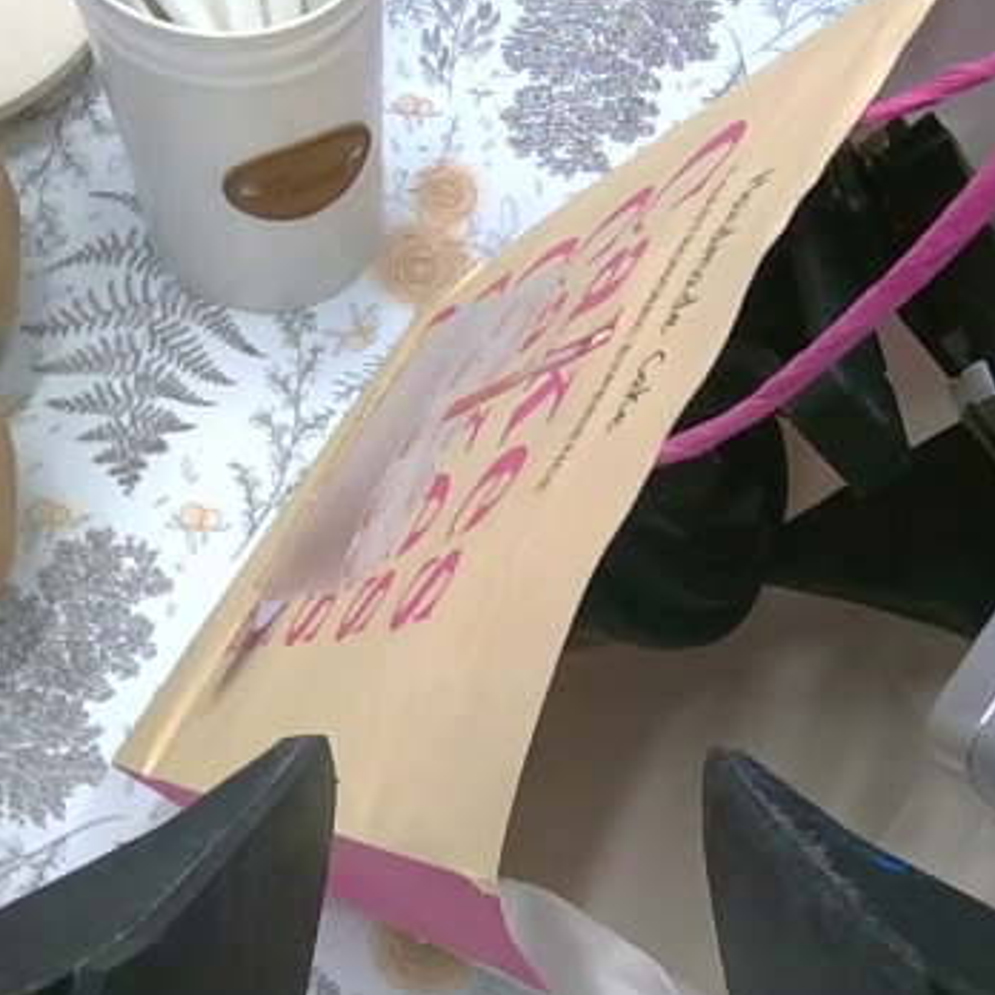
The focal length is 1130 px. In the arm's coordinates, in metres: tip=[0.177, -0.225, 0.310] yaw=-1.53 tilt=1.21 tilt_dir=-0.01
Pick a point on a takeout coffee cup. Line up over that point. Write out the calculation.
Takeout coffee cup: at (250, 130)
Spot straight below the gripper: (510, 773)
Error right in the picture ~ -0.073 m
Error up in the picture ~ 0.253 m
Picture right, in the arm's axes = (cos(yaw), sin(yaw)) = (cos(-1.53), sin(-1.53)) = (0.041, -0.999)
Picture up, in the arm's axes = (-sin(yaw), cos(yaw)) = (0.999, 0.041)
Move = error right * picture right + error up * picture up = -0.073 * (0.041, -0.999) + 0.253 * (0.999, 0.041) = (0.250, 0.083) m
Target = tip + move = (0.177, -0.225) + (0.250, 0.083) = (0.427, -0.142) m
Length of the move = sqrt(0.250**2 + 0.083**2) = 0.263 m
Lined up already (within 0.02 m)? 0.263 >= 0.02, so no
